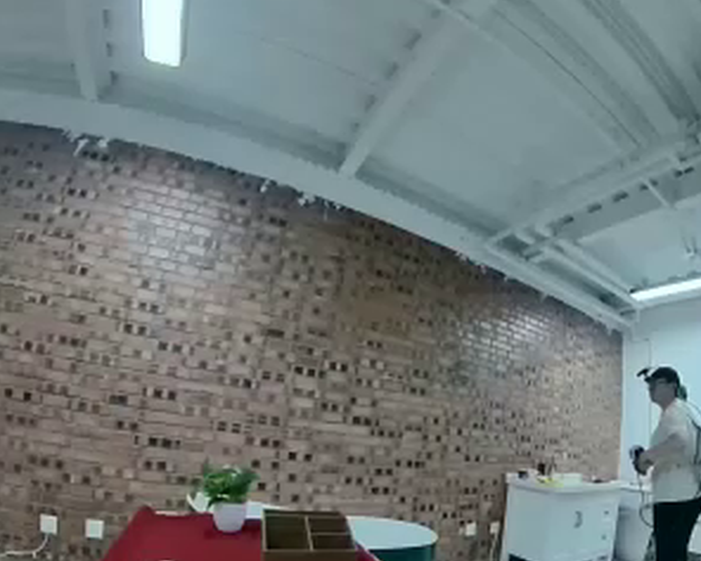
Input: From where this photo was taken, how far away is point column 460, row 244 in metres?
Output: 3.43 m.
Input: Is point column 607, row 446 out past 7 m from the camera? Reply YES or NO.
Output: NO.
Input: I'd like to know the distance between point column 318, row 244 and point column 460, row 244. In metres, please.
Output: 1.41 m.
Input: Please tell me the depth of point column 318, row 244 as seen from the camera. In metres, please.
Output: 2.86 m.
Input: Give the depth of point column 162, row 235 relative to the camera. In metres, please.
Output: 2.46 m.
